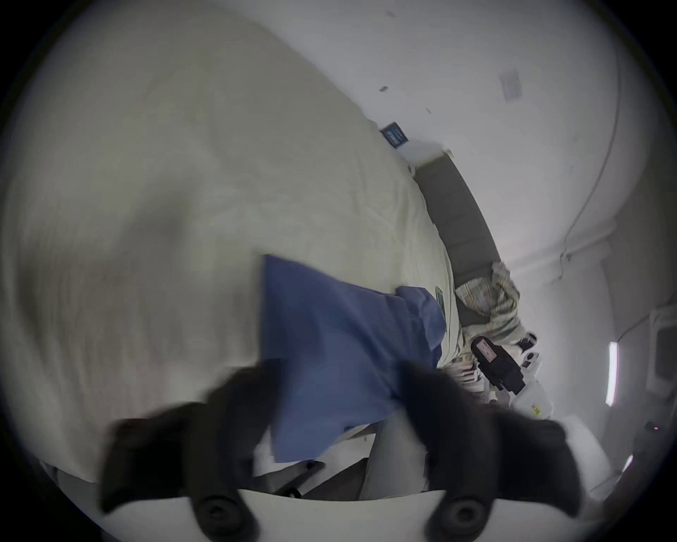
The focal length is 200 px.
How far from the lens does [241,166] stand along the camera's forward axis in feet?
0.578

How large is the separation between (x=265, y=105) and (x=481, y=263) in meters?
1.010

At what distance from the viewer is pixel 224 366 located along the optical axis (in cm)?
12.0

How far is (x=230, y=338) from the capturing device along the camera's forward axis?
130 millimetres

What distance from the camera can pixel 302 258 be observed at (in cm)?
21.4

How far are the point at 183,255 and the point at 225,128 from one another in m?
0.158

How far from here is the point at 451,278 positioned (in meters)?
0.834

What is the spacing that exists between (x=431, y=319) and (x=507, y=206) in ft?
7.567

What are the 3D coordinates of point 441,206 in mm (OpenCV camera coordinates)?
(585, -373, 1017)

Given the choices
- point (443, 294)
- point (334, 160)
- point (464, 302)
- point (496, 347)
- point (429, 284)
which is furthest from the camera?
point (464, 302)

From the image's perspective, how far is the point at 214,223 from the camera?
14.3cm

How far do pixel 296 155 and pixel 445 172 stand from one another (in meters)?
1.158

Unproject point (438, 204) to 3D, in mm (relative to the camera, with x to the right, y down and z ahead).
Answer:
(573, -387, 1033)

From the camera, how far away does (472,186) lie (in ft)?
4.740

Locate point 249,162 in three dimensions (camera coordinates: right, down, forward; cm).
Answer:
(-9.8, -11.9, 18.6)

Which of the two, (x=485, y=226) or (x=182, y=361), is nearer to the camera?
(x=182, y=361)

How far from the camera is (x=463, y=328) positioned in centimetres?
78.6

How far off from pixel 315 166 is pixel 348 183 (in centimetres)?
9.1

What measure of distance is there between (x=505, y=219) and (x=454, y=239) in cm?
177.2

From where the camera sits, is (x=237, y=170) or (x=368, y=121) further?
(x=368, y=121)

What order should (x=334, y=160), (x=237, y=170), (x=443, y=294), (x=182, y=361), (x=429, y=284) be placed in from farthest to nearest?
(x=443, y=294) > (x=429, y=284) > (x=334, y=160) > (x=237, y=170) > (x=182, y=361)

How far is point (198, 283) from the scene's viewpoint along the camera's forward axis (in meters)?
0.122

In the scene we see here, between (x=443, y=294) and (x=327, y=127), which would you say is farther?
(x=443, y=294)
